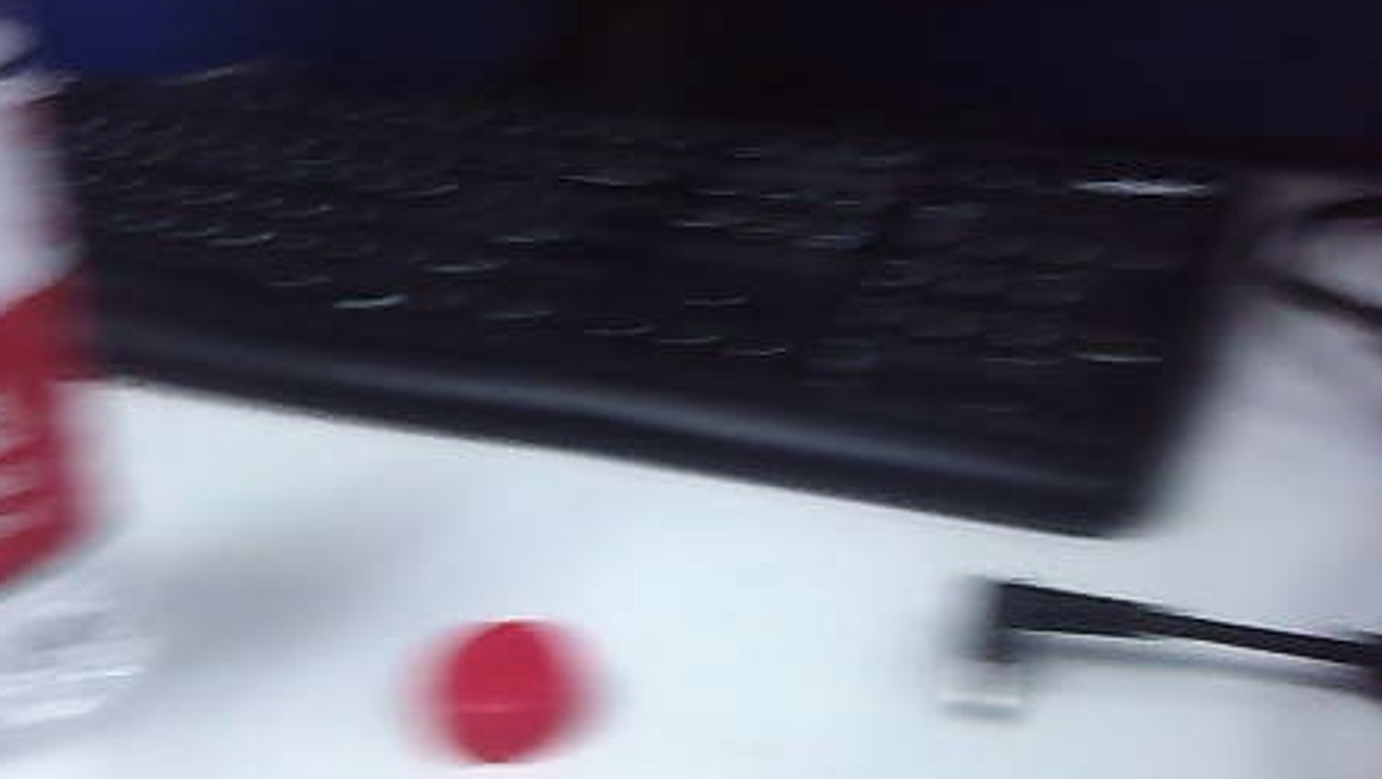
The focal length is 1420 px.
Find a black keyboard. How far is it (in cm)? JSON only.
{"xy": [956, 328], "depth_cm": 35.3}
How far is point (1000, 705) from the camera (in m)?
0.274
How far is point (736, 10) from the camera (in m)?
0.459
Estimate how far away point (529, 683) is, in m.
0.272
